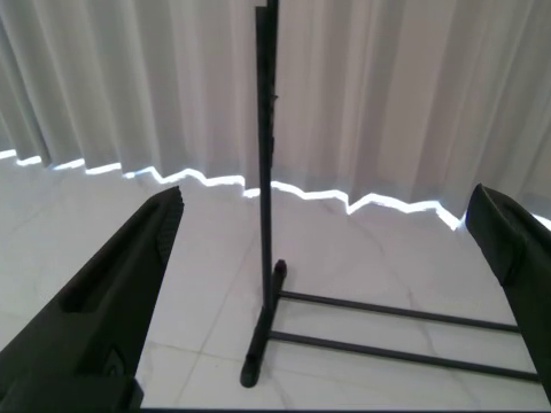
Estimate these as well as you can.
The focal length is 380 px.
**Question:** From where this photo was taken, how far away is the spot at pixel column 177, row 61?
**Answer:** 1.40 meters

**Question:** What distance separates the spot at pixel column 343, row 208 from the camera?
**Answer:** 1.45 meters

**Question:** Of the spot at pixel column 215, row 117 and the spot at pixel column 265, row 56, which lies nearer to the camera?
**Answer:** the spot at pixel column 265, row 56

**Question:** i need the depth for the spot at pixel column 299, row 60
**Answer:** 1.29 meters

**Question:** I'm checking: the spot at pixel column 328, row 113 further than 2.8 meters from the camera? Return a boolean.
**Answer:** false

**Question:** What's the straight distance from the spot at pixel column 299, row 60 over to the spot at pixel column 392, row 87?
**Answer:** 0.34 meters

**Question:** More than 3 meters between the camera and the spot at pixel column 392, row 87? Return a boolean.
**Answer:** false

